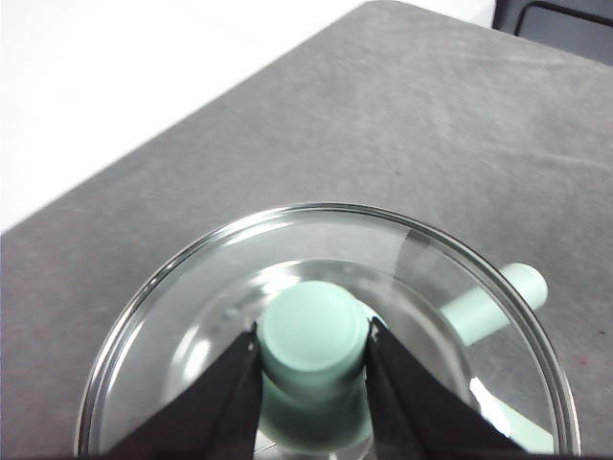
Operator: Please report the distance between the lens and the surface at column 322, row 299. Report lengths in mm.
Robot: The camera is 119 millimetres from the surface at column 322, row 299.
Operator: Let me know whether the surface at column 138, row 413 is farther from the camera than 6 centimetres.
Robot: yep
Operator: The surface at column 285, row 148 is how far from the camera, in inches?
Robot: It's about 21.2 inches away.
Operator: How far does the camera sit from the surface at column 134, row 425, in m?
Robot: The camera is 0.151 metres from the surface at column 134, row 425.
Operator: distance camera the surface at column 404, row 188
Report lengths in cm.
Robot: It's roughly 49.1 centimetres from the lens.
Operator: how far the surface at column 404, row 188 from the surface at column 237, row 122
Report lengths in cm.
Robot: Roughly 23.8 centimetres.
